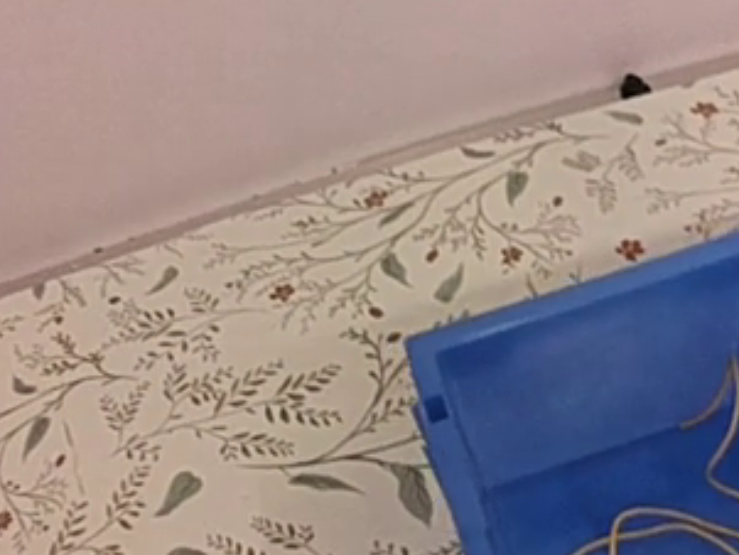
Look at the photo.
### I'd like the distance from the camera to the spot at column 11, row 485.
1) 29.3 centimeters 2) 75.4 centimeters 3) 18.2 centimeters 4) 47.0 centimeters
4) 47.0 centimeters

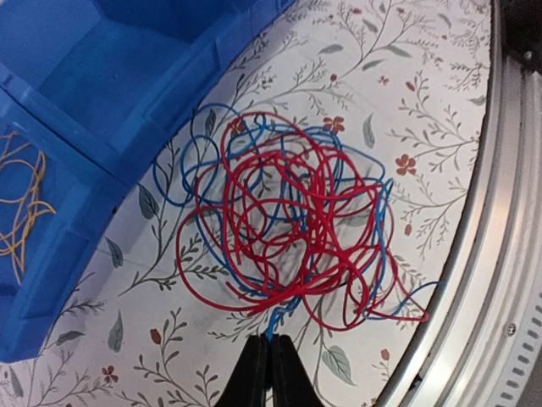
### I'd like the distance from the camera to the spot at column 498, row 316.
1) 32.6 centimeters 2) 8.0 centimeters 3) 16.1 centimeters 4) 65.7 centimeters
3) 16.1 centimeters

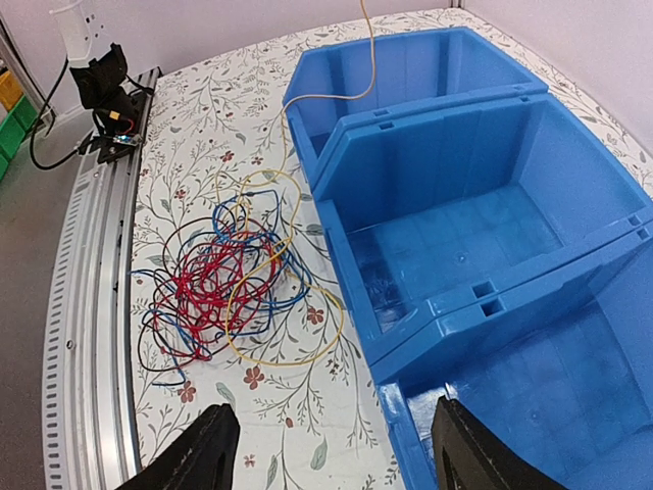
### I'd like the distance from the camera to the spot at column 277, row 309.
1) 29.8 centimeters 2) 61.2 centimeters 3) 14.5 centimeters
1) 29.8 centimeters

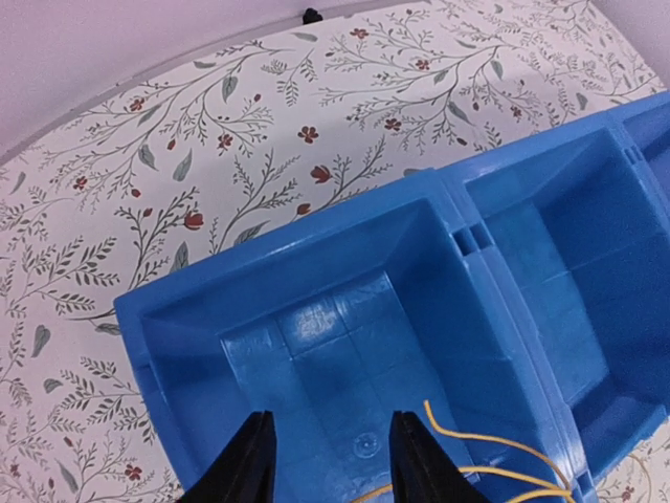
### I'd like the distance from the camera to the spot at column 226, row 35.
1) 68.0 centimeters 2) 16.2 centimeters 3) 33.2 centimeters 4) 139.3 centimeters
3) 33.2 centimeters

